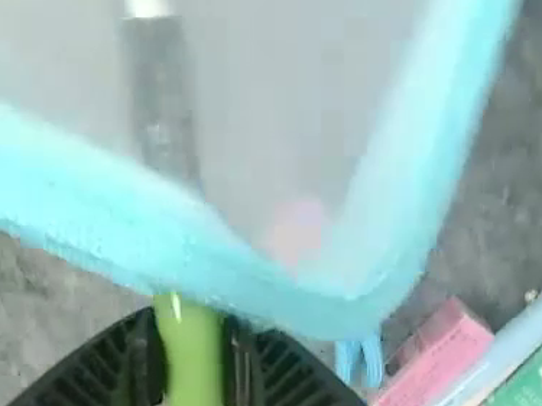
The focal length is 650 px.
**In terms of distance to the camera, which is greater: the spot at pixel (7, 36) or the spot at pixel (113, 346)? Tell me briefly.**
The spot at pixel (7, 36), by depth.

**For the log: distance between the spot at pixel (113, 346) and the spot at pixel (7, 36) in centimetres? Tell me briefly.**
Around 12.6 cm.

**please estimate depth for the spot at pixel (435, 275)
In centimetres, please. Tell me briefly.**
Close to 23.5 cm.

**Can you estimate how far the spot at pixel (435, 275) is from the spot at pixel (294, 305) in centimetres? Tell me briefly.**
Best guess: 12.5 cm.

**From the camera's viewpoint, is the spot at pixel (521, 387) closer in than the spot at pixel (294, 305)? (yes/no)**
no

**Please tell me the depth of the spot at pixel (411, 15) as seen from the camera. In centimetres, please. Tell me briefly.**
Looks like 20.5 cm.

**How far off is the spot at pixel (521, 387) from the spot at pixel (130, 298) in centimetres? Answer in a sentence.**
I get 14.3 cm.

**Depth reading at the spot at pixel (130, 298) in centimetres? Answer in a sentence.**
The camera is 23.2 cm from the spot at pixel (130, 298).

